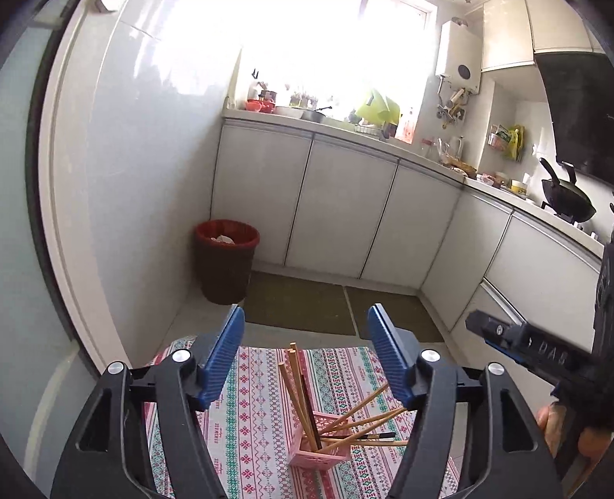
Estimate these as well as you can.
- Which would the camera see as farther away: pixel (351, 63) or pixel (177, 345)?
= pixel (351, 63)
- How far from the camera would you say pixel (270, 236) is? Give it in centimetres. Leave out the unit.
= 113
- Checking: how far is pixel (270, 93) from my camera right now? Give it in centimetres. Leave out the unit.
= 130
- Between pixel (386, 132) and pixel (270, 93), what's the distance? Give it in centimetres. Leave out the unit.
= 78
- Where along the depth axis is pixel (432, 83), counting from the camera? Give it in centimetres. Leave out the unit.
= 121
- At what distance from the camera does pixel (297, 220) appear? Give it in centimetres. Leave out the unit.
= 110
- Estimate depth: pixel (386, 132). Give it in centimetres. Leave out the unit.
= 132
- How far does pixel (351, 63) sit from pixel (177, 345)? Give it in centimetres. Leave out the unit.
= 181
